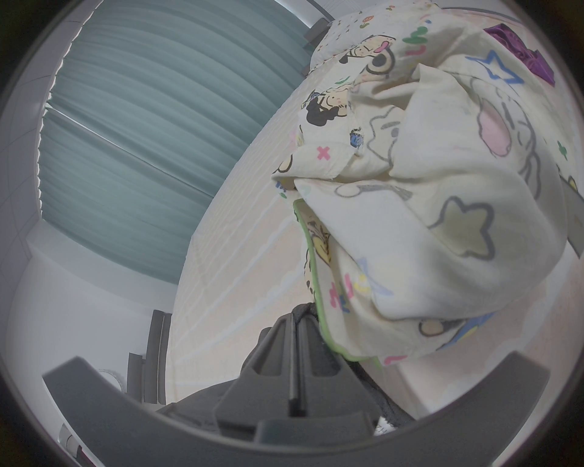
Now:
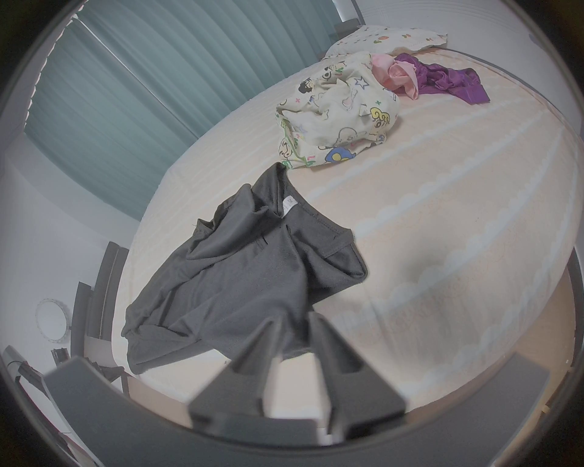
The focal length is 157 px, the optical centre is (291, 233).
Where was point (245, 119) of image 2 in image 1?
[247, 175]
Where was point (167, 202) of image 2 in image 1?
[188, 293]
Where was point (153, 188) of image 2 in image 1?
[183, 251]
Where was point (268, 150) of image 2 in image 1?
[286, 246]
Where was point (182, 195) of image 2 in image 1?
[198, 293]
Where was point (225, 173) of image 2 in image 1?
[235, 280]
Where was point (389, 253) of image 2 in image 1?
out of view
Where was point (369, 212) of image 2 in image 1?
out of view
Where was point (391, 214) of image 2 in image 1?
out of view
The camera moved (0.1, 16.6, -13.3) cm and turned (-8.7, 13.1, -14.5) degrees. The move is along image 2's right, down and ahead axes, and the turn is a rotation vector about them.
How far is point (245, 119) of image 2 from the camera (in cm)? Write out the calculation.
Same point in image 1: (247, 175)
Lens distortion: too large to triangulate
Depth by eye ≈ 56.7 cm
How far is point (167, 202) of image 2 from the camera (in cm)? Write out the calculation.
Same point in image 1: (188, 293)
Lens distortion: too large to triangulate
Depth by eye ≈ 54.3 cm
